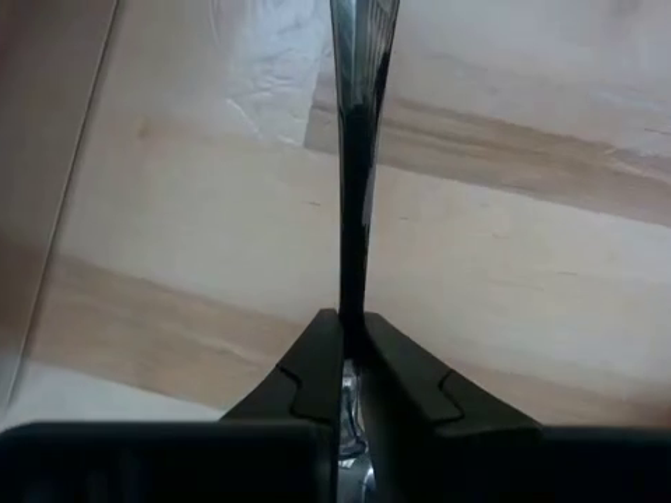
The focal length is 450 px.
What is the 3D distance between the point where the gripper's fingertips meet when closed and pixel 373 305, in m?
0.035

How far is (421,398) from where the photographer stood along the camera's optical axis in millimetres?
65

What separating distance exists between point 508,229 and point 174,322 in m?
0.109

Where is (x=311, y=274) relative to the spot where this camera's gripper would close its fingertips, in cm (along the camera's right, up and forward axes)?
(-1.2, 1.2, 3.3)

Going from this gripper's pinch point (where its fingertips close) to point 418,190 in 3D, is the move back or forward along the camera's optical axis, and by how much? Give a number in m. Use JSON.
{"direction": "forward", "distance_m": 0.028}

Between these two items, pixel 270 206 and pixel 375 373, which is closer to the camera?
pixel 375 373

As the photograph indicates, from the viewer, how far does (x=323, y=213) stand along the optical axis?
140 mm

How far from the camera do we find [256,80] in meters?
0.135

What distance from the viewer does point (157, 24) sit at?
5.27 inches

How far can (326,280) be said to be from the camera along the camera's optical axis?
5.62 inches

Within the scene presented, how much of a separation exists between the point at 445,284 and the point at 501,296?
0.68 inches

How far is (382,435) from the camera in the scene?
8.0 cm

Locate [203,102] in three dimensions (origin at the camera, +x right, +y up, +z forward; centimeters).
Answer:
(-4.0, 4.5, 13.7)

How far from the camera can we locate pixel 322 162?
13.8 cm

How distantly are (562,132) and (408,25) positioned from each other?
54mm

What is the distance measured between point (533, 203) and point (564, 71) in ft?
0.123

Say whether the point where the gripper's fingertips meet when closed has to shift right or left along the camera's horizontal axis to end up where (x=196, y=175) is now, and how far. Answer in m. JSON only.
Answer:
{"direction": "left", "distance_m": 0.048}

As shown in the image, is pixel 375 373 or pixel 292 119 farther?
pixel 292 119

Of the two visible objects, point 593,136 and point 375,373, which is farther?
point 593,136

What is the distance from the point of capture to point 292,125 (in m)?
0.137

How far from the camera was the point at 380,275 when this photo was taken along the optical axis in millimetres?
142

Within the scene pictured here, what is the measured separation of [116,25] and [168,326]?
0.095m

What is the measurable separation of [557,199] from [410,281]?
0.049 m

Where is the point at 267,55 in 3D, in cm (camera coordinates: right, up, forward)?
(-2.0, 5.8, 13.4)

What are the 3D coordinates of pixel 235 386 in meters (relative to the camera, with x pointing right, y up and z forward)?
(-0.033, -0.045, 0.149)
